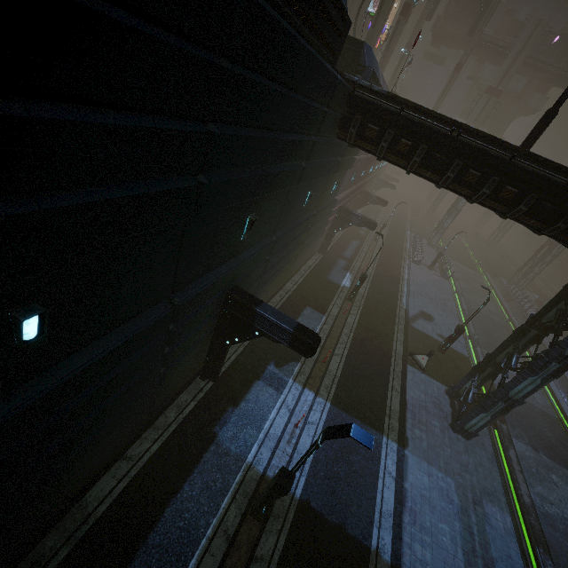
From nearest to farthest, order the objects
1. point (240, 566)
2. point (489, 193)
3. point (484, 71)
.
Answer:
point (240, 566), point (489, 193), point (484, 71)

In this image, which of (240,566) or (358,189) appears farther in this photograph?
(358,189)

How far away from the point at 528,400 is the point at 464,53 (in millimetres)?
43108

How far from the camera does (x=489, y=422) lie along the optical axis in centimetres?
1416

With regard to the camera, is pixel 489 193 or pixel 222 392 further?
pixel 222 392

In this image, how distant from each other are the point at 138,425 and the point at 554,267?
77.6 m

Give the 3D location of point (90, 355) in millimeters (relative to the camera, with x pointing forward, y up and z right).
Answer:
(5207, -1310, -3555)

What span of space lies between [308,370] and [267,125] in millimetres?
11871

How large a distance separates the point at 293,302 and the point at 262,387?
7.37m

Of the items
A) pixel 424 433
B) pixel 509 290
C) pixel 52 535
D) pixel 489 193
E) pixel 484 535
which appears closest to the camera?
pixel 52 535

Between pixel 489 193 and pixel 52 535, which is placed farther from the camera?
pixel 489 193

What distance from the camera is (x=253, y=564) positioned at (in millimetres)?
8234

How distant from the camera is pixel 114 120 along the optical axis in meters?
3.30

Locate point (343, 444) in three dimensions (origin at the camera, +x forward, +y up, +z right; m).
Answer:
(12.28, -6.93, 2.59)

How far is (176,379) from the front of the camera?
10.5m

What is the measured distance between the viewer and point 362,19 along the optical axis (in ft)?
112

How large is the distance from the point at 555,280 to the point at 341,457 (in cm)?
6765

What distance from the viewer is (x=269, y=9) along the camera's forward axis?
4621mm

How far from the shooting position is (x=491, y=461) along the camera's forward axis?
1448 cm

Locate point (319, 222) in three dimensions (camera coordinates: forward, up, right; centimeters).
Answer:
(1936, 420, 239)

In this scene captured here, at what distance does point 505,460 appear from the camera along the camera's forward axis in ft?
52.5

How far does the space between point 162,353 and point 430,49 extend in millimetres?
74666

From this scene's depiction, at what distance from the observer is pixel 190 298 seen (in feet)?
24.6
